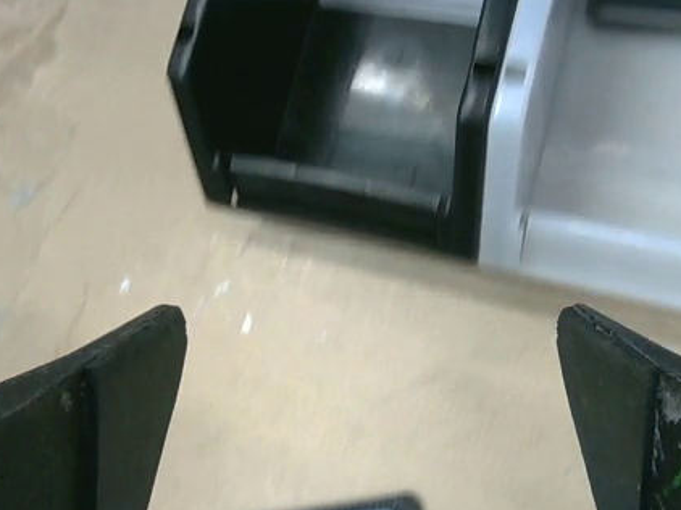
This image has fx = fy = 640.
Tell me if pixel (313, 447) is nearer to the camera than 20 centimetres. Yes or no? No
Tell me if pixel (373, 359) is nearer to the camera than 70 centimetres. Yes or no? Yes
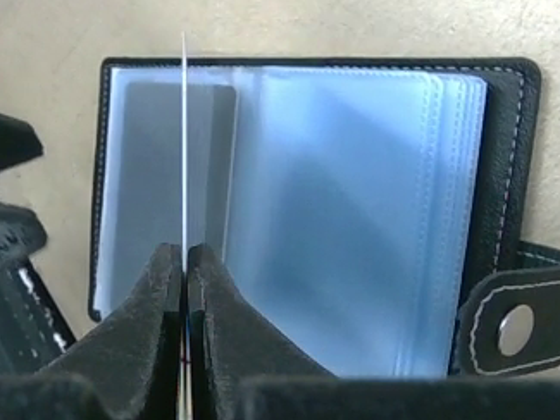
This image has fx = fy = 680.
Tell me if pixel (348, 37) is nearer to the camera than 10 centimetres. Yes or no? No
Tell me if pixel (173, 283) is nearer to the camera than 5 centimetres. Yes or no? No
